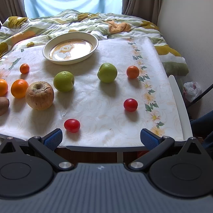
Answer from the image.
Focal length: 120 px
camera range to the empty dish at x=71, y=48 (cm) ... 40
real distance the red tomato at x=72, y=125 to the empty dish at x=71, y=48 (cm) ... 31
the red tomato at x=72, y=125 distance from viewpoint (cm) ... 24
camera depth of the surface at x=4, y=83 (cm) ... 27
